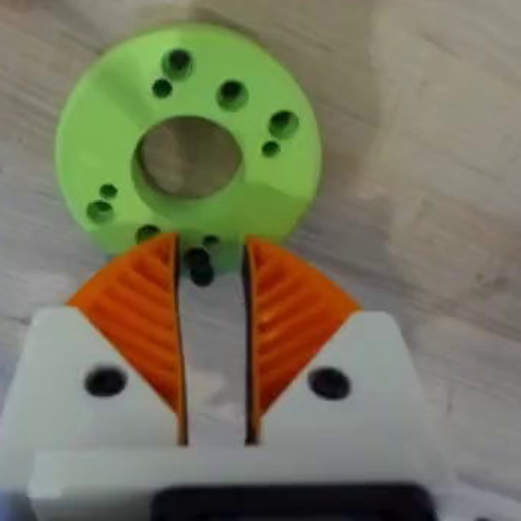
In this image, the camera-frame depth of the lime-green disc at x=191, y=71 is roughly 17 cm.
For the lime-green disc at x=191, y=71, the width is 9 cm.
